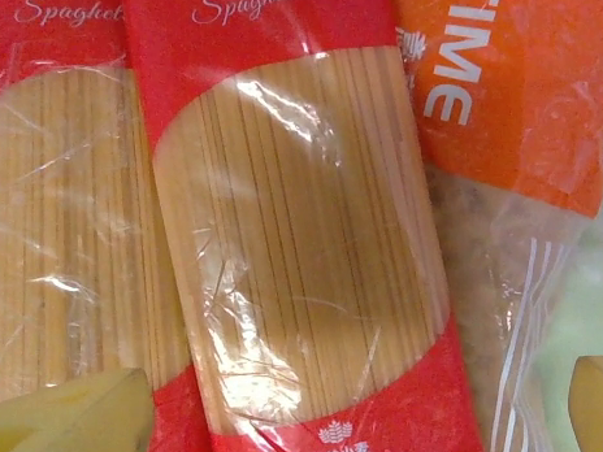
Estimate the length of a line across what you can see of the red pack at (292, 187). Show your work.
Real size ≈ 8.4 cm
Opposite edges: (164, 214), (420, 162)
Size in the image = √((420 − 164)² + (214 − 162)²) = 261 px
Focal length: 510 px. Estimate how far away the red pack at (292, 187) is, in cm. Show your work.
Distance = focal length × real size ÷ size in the image = 510 × 8.4 ÷ 261 = 16.4 cm
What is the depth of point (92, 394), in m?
0.079
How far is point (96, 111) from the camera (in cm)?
16.8
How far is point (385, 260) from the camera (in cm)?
15.9
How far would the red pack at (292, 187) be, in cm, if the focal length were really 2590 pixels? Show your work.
Distance = focal length × real size ÷ size in the image = 2590 × 8.4 ÷ 261 = 83.4 cm
